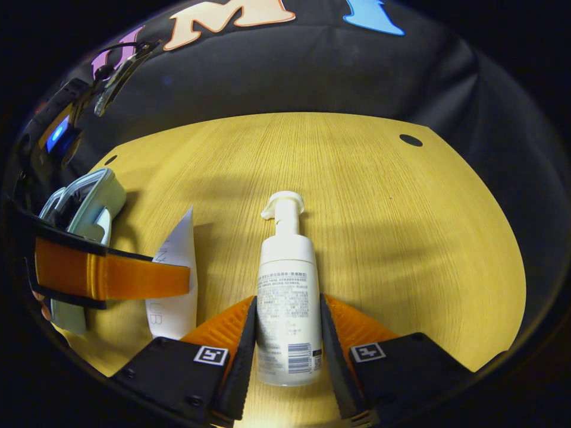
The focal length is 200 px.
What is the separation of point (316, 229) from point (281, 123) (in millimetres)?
334

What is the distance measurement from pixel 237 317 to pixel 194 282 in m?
0.06

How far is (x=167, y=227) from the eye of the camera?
0.21m

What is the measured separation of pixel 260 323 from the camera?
10.2cm

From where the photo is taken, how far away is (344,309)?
107 millimetres

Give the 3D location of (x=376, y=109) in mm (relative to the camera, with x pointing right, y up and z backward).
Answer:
(277, 370, -453)

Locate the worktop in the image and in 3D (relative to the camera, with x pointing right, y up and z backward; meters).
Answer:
[383,226], at (0.107, -0.015, -0.189)

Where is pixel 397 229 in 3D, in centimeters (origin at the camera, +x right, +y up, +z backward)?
(12.3, -1.9, -18.3)

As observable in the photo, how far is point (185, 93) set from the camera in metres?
0.41

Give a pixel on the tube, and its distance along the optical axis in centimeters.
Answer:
(174, 316), 11.4 centimeters

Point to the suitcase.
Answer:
(86, 208)

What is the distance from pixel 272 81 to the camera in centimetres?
40.5

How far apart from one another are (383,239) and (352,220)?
1.65 inches

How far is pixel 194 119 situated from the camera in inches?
19.37

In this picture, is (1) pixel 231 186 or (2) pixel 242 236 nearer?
(2) pixel 242 236

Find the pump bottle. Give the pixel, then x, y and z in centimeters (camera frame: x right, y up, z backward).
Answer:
(286, 291), at (0.1, -5.5, -11.1)

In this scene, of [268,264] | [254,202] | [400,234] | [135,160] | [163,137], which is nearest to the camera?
[268,264]

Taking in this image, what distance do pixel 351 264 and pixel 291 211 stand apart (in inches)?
3.07

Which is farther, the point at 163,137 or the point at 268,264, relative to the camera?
the point at 163,137

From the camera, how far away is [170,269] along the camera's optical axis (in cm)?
11.8

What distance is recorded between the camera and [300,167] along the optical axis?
0.27 meters
